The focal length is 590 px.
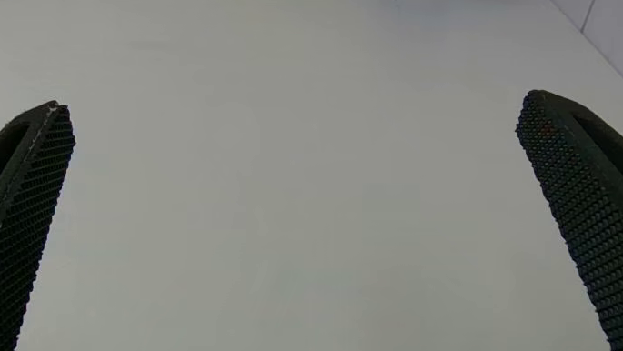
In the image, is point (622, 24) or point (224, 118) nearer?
point (224, 118)

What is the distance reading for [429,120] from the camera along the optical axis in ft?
1.208

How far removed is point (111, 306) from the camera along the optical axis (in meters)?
0.251

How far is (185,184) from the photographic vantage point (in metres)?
0.311

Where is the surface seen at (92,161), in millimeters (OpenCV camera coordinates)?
(-123, -8, 321)

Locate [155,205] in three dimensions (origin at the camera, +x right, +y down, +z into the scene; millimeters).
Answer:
(-80, 15, 298)

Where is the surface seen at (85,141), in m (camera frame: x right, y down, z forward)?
(-0.132, -0.020, 0.334)

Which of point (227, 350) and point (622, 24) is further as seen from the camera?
point (622, 24)

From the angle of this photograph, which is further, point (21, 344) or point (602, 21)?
point (602, 21)

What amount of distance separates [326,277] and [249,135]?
0.365 ft

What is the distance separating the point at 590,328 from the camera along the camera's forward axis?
26.1 centimetres

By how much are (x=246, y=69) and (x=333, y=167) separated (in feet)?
0.376

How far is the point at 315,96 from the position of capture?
1.249ft

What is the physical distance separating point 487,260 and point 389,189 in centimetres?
6.1

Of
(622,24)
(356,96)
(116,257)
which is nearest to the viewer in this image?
(116,257)

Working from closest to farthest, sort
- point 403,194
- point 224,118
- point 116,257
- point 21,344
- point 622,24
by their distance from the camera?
1. point 21,344
2. point 116,257
3. point 403,194
4. point 224,118
5. point 622,24

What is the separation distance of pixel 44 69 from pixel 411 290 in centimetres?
28.6

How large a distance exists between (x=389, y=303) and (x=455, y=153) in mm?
116

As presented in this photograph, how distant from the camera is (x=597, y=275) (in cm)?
10.2

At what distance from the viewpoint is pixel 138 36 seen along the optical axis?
1.404 feet

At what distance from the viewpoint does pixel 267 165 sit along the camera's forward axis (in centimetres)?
32.8

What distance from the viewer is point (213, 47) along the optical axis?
421 mm

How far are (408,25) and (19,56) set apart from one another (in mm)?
291
